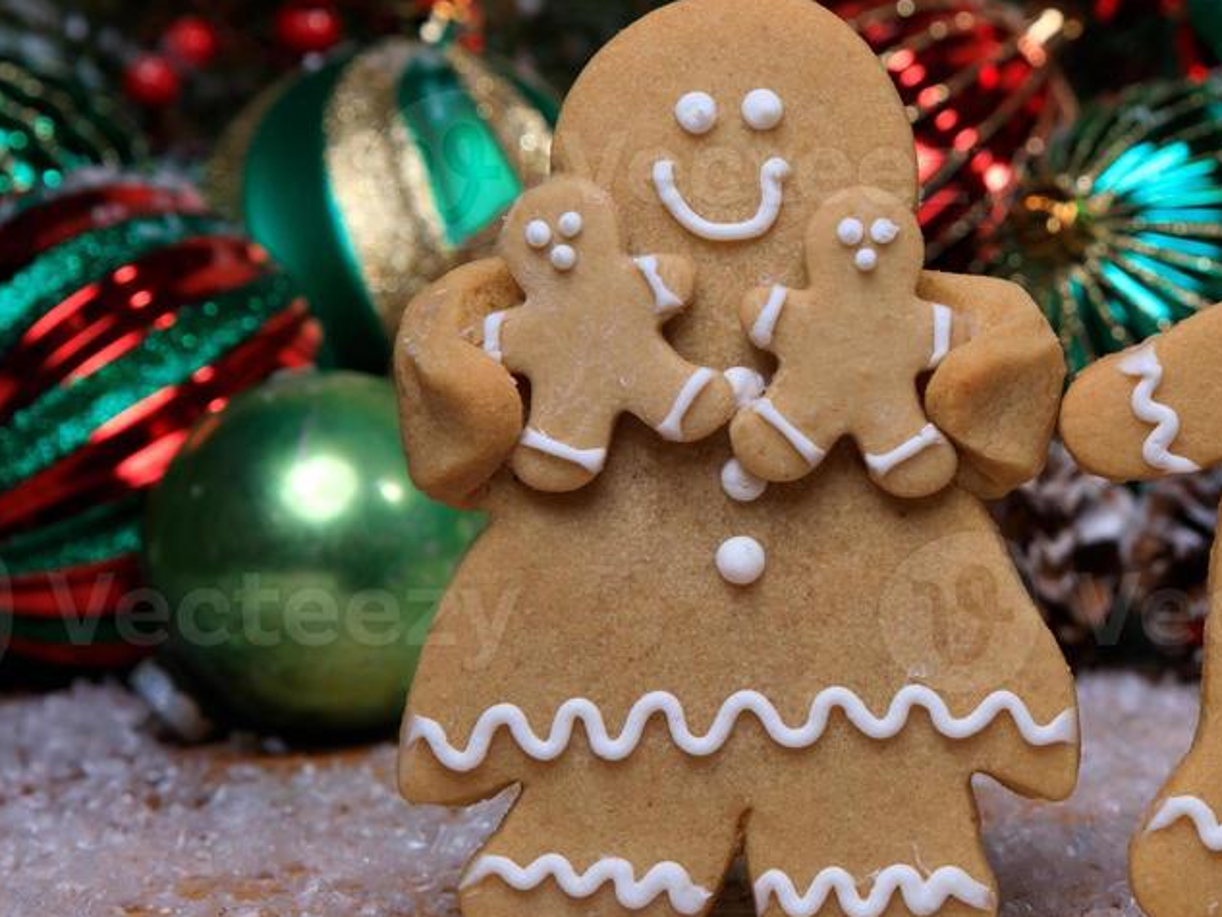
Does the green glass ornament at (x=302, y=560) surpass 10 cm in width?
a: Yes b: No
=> b
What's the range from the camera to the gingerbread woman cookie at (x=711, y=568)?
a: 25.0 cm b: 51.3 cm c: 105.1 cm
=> b
